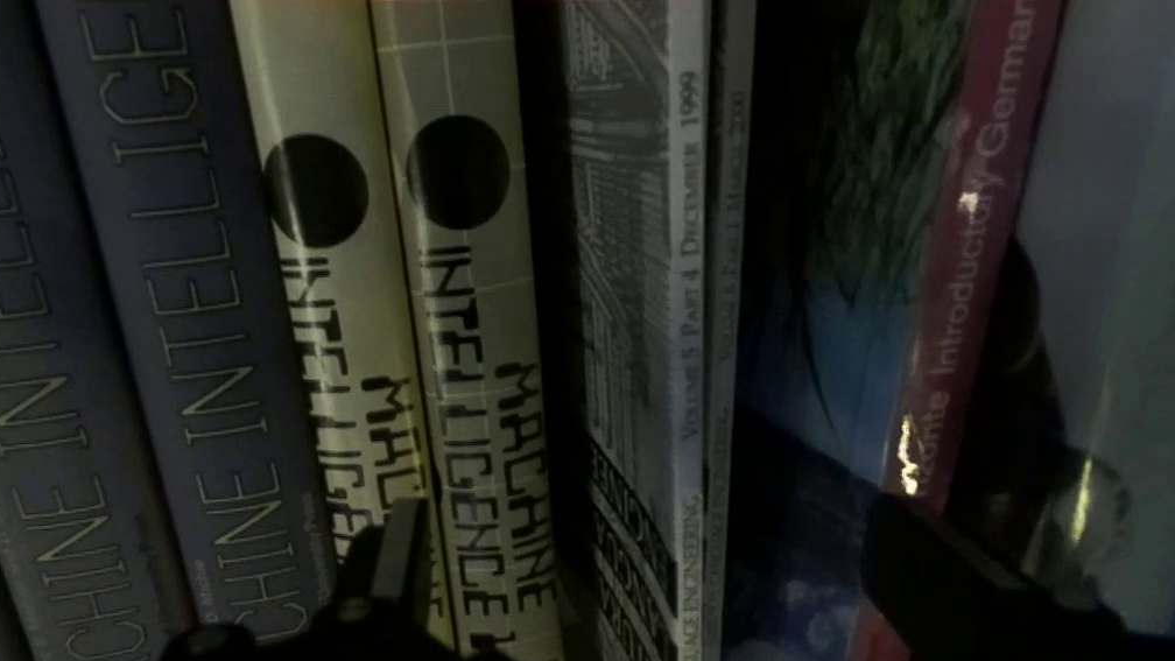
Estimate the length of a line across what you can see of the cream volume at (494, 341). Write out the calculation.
True size ≈ 2.9 cm
Edges: (416, 350), (539, 336)
Size in pixels = √((539 - 416)² + (350 - 336)²) = 124 px
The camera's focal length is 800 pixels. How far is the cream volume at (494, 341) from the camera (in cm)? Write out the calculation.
Distance = focal length × true size / size in pixels = 800 × 2.9 / 124 = 18.7 cm
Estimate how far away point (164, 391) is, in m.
0.180
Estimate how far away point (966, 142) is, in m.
0.139
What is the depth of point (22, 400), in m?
0.174
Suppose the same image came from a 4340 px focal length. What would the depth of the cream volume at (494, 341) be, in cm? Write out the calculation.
Distance = focal length × true size / size in pixels = 4340 × 2.9 / 124 = 101.5 cm
